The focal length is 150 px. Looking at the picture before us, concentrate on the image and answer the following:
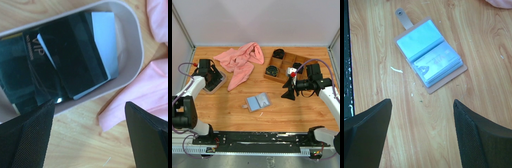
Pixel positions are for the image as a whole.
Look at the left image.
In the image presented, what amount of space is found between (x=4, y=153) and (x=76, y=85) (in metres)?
0.122

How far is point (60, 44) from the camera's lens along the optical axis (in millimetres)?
167

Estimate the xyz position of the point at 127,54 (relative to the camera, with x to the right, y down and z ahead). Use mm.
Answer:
(61, -42, 211)

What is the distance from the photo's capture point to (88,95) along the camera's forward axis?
190 mm

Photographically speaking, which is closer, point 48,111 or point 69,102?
point 48,111

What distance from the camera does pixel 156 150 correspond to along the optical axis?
0.079 m

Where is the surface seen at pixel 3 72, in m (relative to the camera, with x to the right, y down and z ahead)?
(-0.084, -0.011, 0.160)

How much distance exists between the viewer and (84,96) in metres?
0.191

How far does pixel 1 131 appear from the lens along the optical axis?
0.076m

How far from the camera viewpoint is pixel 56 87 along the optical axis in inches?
7.05

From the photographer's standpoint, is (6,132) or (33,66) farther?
(33,66)

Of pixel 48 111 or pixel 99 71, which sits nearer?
pixel 48 111

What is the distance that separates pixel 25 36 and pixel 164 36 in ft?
0.597

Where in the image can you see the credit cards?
(72, 56)

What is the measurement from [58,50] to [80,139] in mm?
151

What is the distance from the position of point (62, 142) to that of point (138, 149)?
0.513ft

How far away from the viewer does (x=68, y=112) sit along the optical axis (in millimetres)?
228

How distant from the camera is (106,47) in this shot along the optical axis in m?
0.195
